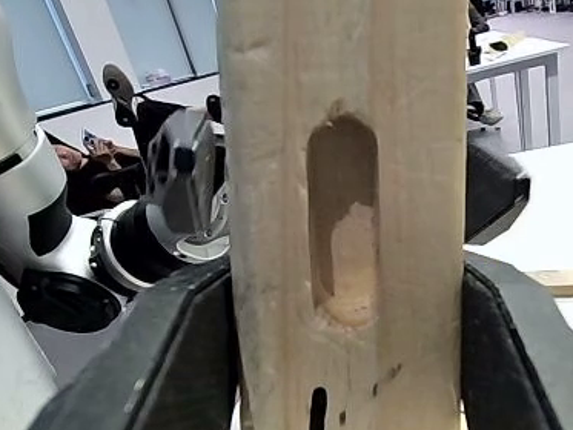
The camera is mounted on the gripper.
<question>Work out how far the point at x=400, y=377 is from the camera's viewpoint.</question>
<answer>7.6 cm</answer>
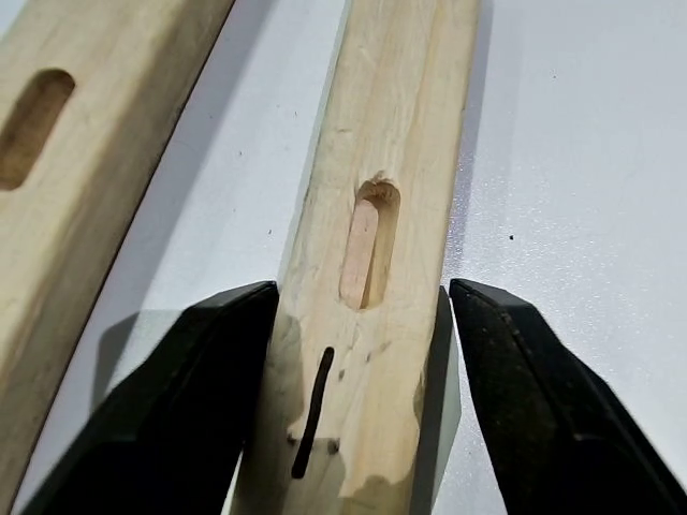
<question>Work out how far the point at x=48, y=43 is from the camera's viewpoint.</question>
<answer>9.6 cm</answer>
